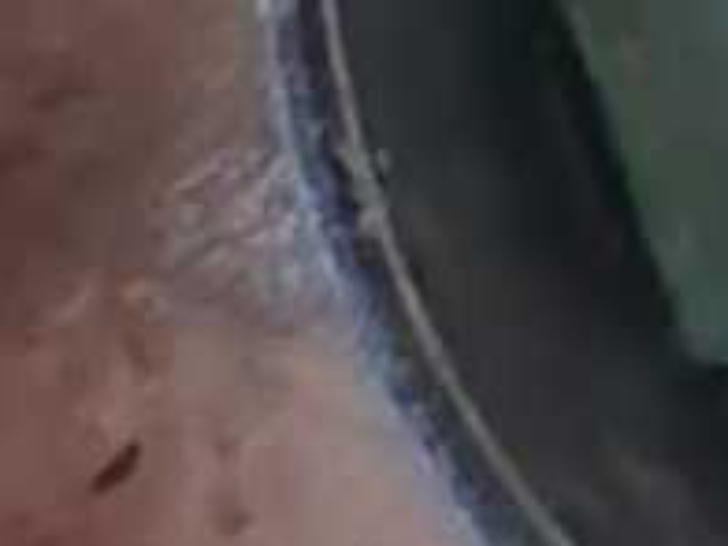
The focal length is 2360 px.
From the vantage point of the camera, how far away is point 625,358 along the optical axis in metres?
0.445

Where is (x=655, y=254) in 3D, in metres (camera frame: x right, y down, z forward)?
(0.059, -0.004, 0.472)

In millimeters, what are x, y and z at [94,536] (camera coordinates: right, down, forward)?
(-76, 75, 679)

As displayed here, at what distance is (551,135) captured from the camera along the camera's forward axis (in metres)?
0.461

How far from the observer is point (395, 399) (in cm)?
33.1

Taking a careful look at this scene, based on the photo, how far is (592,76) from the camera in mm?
471

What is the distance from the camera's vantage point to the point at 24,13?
67.0 centimetres

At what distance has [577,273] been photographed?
0.447 metres

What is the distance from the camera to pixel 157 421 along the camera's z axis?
2.212 feet

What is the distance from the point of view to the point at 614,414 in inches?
16.21

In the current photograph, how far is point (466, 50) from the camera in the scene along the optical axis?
431 mm
